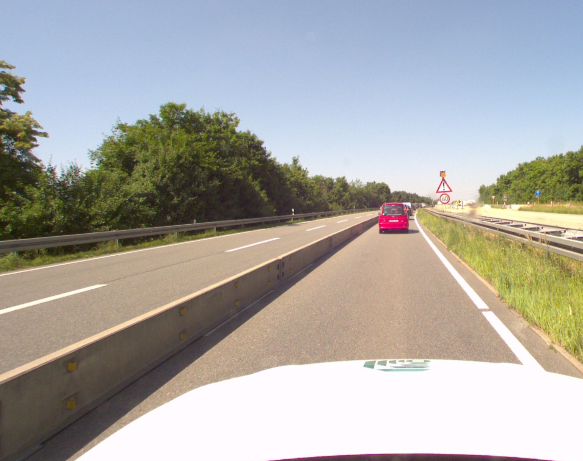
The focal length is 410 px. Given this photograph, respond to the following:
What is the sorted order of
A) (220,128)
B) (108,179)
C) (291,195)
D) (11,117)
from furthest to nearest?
(291,195), (220,128), (108,179), (11,117)

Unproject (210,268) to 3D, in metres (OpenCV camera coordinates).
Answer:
(-1.92, 0.93, 11.51)

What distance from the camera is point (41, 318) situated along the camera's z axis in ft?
23.0

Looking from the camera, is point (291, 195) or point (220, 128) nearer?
point (220, 128)

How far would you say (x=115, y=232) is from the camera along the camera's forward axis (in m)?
17.1

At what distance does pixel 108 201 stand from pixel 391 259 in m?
13.3

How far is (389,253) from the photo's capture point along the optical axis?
12.8 m

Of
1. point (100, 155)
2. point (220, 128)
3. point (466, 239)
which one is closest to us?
point (466, 239)

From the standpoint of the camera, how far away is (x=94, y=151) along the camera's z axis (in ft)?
89.9

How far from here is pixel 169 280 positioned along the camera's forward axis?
31.7ft

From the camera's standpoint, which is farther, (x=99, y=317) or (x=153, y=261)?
(x=153, y=261)

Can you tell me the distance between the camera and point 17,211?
20.1 metres

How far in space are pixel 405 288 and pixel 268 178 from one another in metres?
37.8

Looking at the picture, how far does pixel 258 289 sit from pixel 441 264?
501 cm

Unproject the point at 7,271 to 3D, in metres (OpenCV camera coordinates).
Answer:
(-6.96, 0.97, 12.72)

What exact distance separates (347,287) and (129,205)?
1583 cm

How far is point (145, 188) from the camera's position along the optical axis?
22.3m

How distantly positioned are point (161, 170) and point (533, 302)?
22.8 meters

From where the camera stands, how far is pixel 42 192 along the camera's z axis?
1886 cm

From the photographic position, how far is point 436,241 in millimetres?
16139

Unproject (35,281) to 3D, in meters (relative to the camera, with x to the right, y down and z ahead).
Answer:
(-5.36, 1.06, 10.74)

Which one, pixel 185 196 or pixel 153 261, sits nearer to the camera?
pixel 153 261

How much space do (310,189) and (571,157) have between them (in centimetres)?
4323
